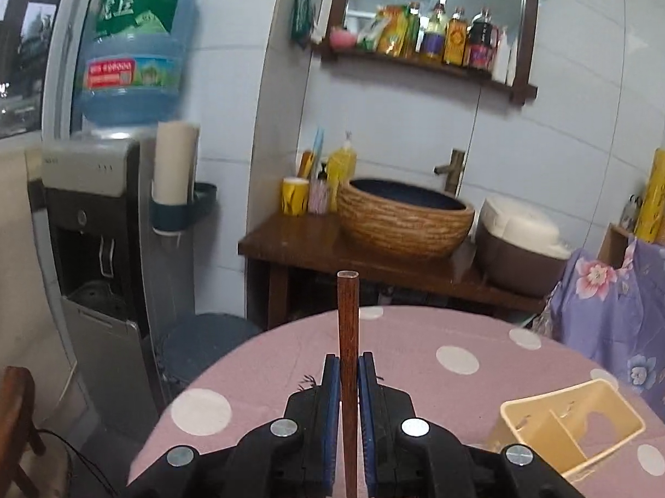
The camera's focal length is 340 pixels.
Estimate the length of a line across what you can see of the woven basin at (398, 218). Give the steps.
Actual size ≈ 33.7 cm
Edges: (337, 203), (466, 234)
Apparent size = √((466 − 337)² + (234 − 203)²) = 133 px
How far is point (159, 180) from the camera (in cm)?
57.4
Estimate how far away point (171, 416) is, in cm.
31.2
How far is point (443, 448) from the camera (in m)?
0.071
